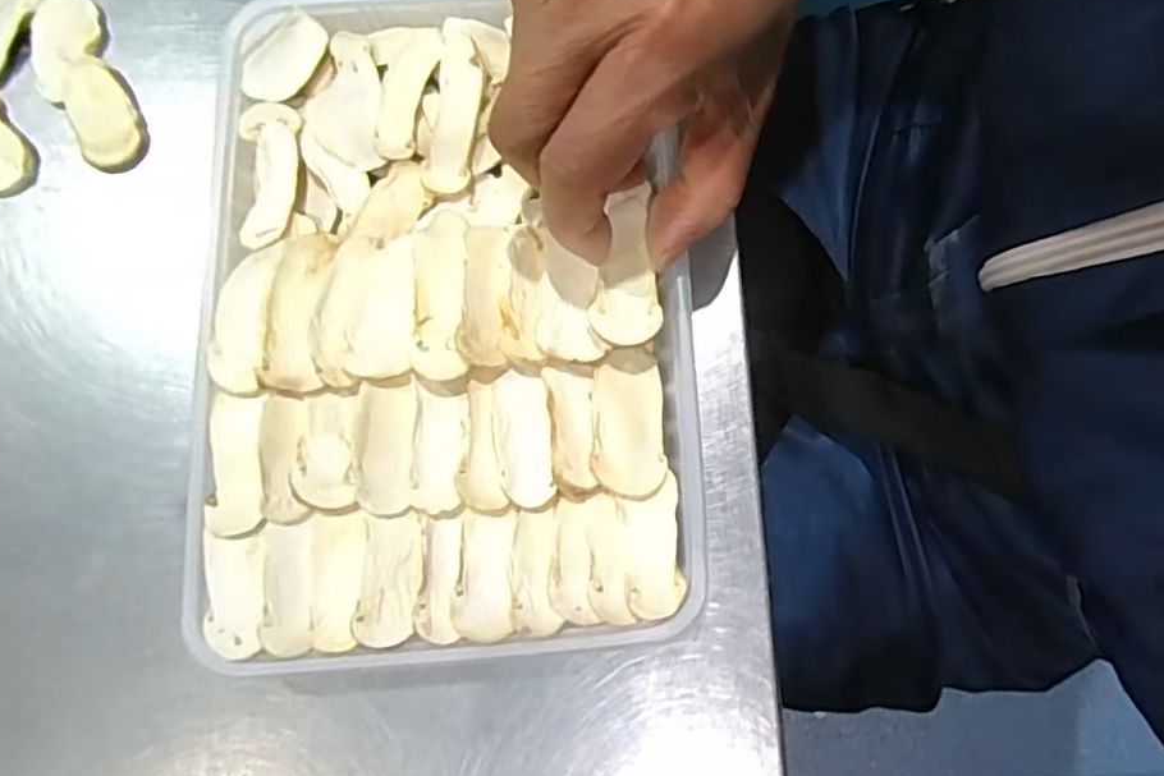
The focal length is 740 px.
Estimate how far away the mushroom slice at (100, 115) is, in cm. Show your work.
Edge pixels: (79, 59), (127, 170)
True span ≈ 4.6 cm
Apparent span = √((127 - 79)² + (170 - 59)²) = 121 px
Distance = focal length × true span / apparent span = 740 × 4.6 / 121 = 28.1 cm
